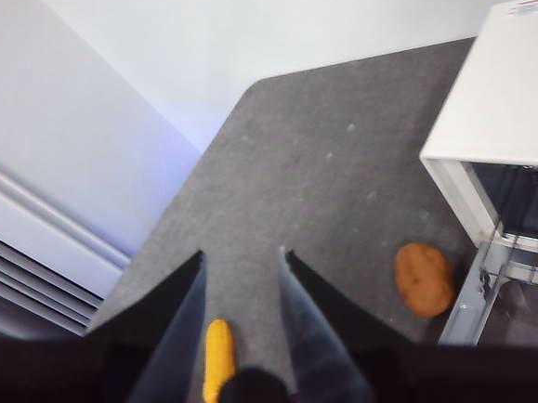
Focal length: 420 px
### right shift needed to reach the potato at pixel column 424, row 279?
yes

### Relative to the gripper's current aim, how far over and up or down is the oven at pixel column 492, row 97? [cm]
right: 21 cm, up: 1 cm

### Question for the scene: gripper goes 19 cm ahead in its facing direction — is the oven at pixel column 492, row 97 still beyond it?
yes

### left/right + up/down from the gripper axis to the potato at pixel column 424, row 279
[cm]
right: 19 cm, down: 20 cm

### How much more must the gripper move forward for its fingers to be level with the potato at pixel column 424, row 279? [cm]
27 cm

